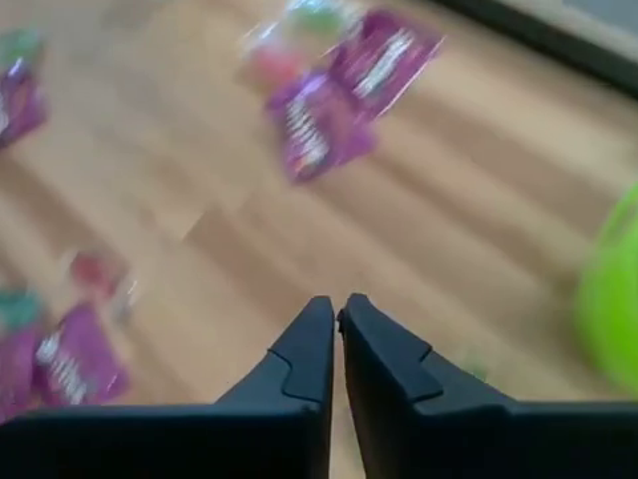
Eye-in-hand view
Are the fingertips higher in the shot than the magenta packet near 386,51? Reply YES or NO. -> NO.
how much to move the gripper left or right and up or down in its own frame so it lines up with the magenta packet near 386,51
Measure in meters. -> Move the gripper 0.059 meters right and 0.076 meters up.
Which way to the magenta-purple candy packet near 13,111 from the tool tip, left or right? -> I'm going with left.
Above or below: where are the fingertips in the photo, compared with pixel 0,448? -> In the photo, the fingertips are above pixel 0,448.
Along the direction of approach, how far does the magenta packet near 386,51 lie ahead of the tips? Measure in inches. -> It's 10.8 inches.
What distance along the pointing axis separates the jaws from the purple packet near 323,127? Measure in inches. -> Looks like 9.8 inches.
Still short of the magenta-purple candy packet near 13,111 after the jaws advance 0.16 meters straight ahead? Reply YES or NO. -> YES.
